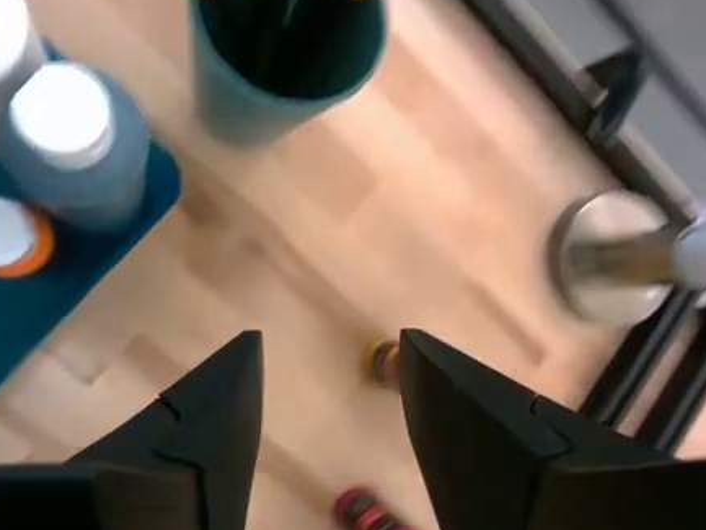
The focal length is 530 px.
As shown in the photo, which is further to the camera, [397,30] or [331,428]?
[397,30]

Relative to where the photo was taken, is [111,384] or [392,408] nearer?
[111,384]

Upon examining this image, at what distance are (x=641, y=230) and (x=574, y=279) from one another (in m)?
0.055

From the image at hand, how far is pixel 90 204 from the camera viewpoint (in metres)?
0.178

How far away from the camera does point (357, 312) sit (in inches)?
13.96

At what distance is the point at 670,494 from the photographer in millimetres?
44

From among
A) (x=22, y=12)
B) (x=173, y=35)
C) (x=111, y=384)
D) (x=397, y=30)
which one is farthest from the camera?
(x=397, y=30)

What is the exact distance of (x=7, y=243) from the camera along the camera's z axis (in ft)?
0.633

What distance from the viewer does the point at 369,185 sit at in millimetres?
362

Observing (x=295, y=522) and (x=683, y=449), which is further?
(x=683, y=449)

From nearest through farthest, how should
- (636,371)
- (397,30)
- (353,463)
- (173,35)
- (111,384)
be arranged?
(111,384) → (173,35) → (353,463) → (397,30) → (636,371)

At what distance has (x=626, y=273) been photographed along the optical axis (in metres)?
0.391

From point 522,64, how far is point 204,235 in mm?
263

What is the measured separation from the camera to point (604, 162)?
0.434 metres

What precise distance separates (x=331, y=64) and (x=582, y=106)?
0.761 feet

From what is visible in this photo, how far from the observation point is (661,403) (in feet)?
1.423

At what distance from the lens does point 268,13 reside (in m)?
0.253

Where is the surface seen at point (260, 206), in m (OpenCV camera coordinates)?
(-0.060, -0.037, 0.333)

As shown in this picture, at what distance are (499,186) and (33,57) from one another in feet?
1.020

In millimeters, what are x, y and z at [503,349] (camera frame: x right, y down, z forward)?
(106, 61, 394)

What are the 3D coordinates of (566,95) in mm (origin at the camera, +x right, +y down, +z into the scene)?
(155, -124, 407)

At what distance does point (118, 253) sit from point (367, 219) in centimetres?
17.0

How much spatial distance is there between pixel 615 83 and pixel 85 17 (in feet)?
1.207
